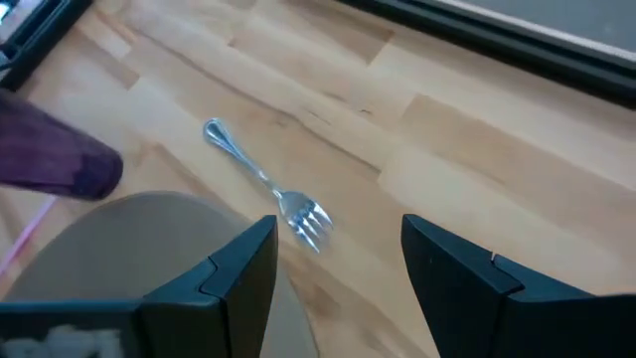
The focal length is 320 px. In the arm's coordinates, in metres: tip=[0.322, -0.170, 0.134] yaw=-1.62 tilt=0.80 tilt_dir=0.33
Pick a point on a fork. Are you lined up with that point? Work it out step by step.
Fork: pixel (305, 217)
Spot straight below the gripper: (400, 269)
Error right in the picture ≈ -0.072 m
Error up in the picture ≈ 0.043 m
Picture right, in the arm's axes = (cos(yaw), sin(yaw)) = (cos(-1.62), sin(-1.62)) = (-0.049, -0.999)
Picture up, in the arm's axes = (-sin(yaw), cos(yaw)) = (0.999, -0.049)
Move = error right · picture right + error up · picture up = -0.072 · (-0.049, -0.999) + 0.043 · (0.999, -0.049) = (0.046, 0.070) m
New position = tip + move = (0.322, -0.170) + (0.046, 0.070) = (0.368, -0.100) m
Length of the move = √(0.046² + 0.070²) = 0.084 m
Lined up (within 0.02 m)? 0.084 ≥ 0.02, so no
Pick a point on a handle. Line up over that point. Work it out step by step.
Handle: pixel (217, 134)
Spot straight below the gripper: (400, 269)
Error right in the picture ≈ -0.167 m
Error up in the picture ≈ 0.134 m
Picture right, in the arm's axes = (cos(yaw), sin(yaw)) = (cos(-1.62), sin(-1.62)) = (-0.049, -0.999)
Picture up, in the arm's axes = (-sin(yaw), cos(yaw)) = (0.999, -0.049)
Move = error right · picture right + error up · picture up = -0.167 · (-0.049, -0.999) + 0.134 · (0.999, -0.049) = (0.142, 0.160) m
New position = tip + move = (0.322, -0.170) + (0.142, 0.160) = (0.464, -0.010) m
Length of the move = √(0.142² + 0.160²) = 0.214 m
Lined up before moving (within 0.02 m)? 0.214 ≥ 0.02, so no
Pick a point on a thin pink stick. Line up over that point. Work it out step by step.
Thin pink stick: pixel (23, 239)
Spot straight below the gripper: (400, 269)
Error right in the picture ≈ -0.416 m
Error up in the picture ≈ 0.041 m
Picture right, in the arm's axes = (cos(yaw), sin(yaw)) = (cos(-1.62), sin(-1.62)) = (-0.049, -0.999)
Picture up, in the arm's axes = (-sin(yaw), cos(yaw)) = (0.999, -0.049)
Move = error right · picture right + error up · picture up = -0.416 · (-0.049, -0.999) + 0.041 · (0.999, -0.049) = (0.061, 0.414) m
New position = tip + move = (0.322, -0.170) + (0.061, 0.414) = (0.383, 0.244) m
Length of the move = √(0.061² + 0.414²) = 0.418 m
Lined up before moving (within 0.02 m)? 0.418 ≥ 0.02, so no
